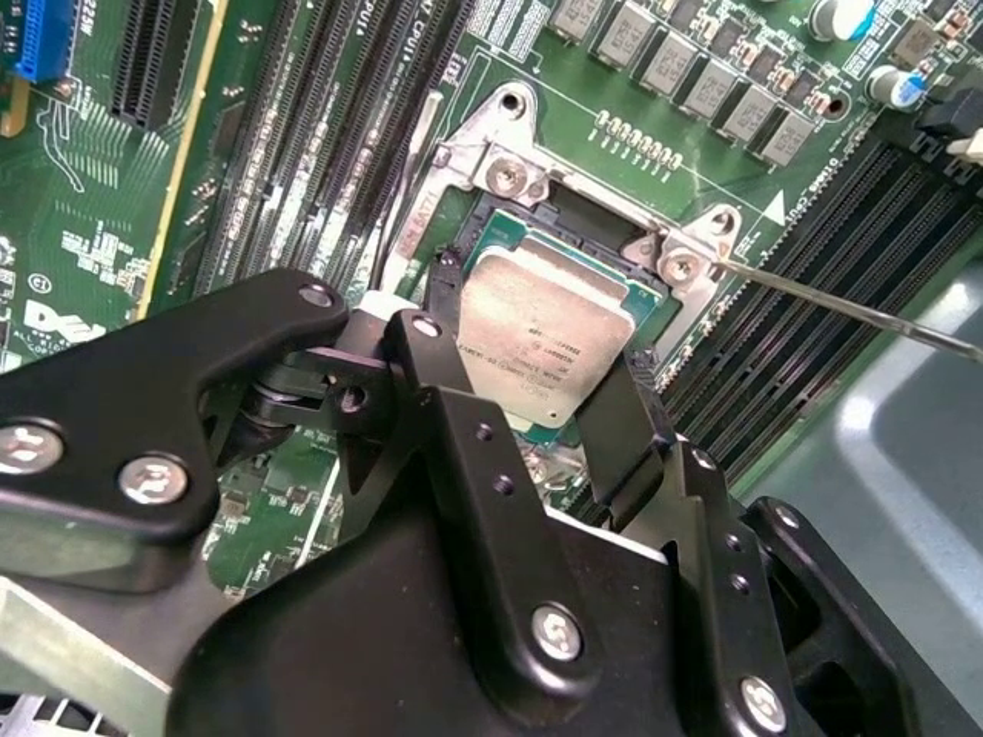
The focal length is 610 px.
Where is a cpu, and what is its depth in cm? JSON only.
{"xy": [546, 346], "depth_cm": 14.8}
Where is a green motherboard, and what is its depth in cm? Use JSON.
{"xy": [92, 231], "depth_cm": 13.9}
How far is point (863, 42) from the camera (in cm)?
12.3
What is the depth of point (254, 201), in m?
0.13
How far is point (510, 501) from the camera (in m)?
0.08
